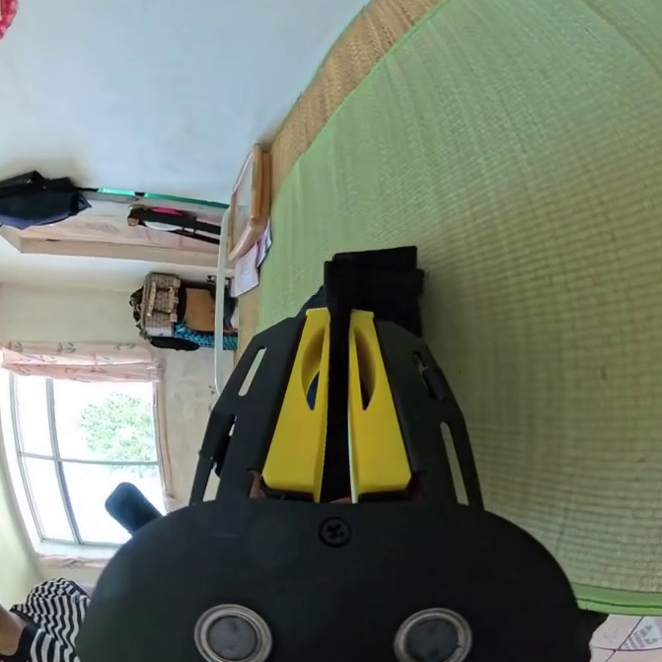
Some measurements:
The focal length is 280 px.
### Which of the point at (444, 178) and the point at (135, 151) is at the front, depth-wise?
point at (444, 178)

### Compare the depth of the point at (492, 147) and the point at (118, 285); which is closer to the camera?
point at (492, 147)

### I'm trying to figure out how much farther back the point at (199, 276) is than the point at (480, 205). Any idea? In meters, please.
2.460

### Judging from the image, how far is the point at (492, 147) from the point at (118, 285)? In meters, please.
3.770

